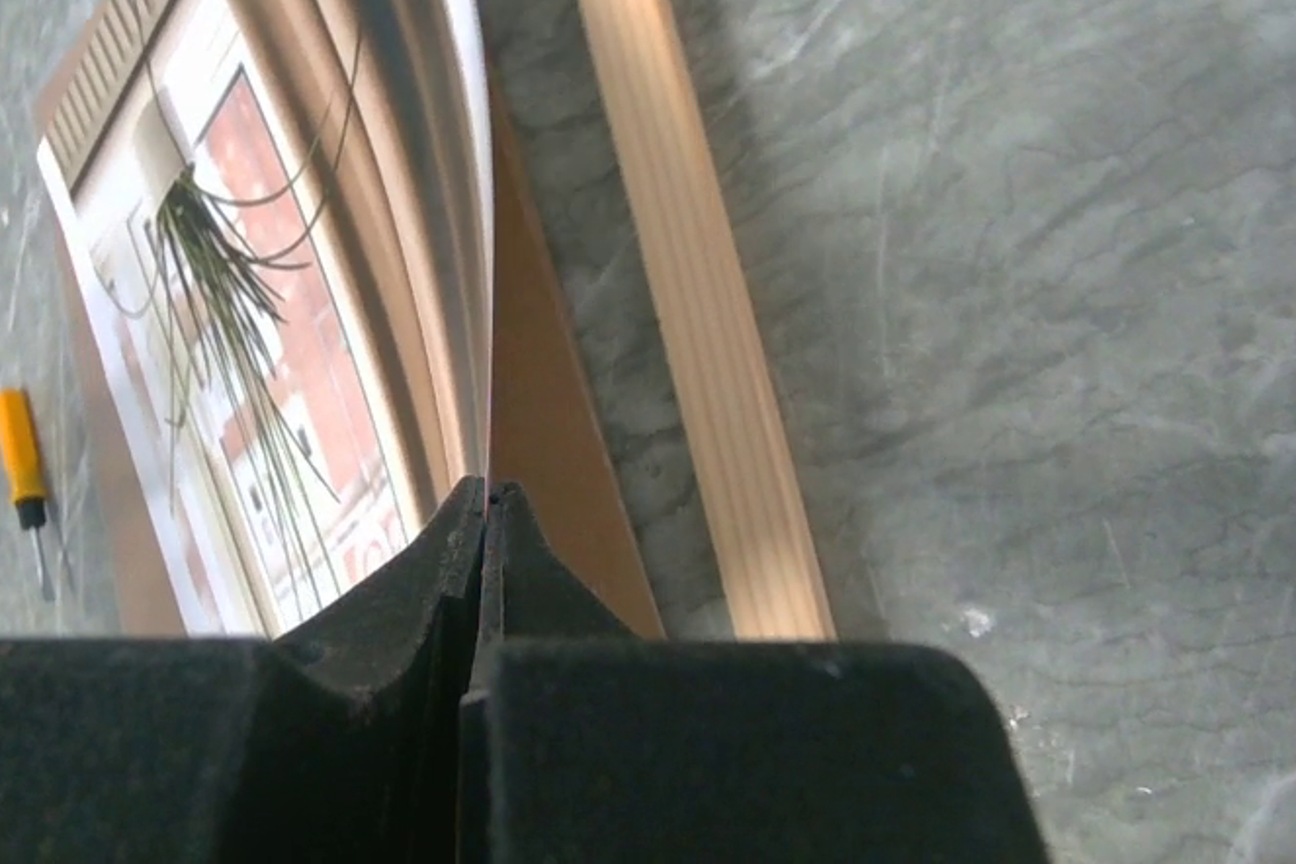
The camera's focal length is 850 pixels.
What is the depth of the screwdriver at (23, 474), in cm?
49.4
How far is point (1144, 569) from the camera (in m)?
0.154
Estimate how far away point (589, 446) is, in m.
0.231
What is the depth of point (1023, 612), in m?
0.167
